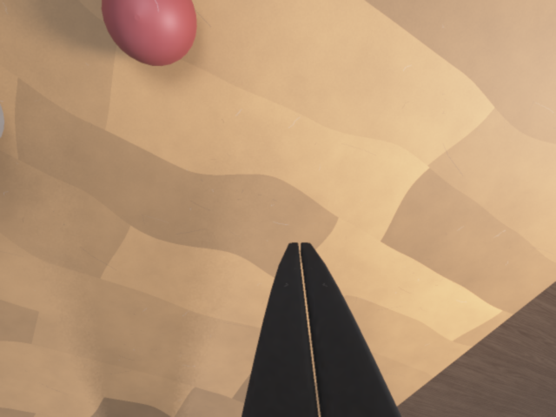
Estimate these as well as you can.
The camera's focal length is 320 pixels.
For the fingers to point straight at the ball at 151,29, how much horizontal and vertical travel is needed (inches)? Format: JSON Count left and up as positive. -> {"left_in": 2.3, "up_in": 2.9}
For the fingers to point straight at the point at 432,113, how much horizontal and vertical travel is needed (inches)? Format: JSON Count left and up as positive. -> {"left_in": -3.4, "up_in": 1.1}
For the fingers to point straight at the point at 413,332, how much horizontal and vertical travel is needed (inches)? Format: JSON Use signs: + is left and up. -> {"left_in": -4.7, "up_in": -6.9}
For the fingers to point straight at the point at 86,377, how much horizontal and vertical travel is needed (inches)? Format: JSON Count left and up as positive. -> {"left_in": 7.6, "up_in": -8.7}
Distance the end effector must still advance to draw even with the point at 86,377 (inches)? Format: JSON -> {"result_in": 3.6}
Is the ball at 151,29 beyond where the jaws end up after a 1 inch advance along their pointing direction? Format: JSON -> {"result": true}
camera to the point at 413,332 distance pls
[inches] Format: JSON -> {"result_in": 11.7}
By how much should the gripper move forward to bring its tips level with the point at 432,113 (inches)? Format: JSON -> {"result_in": 3.8}
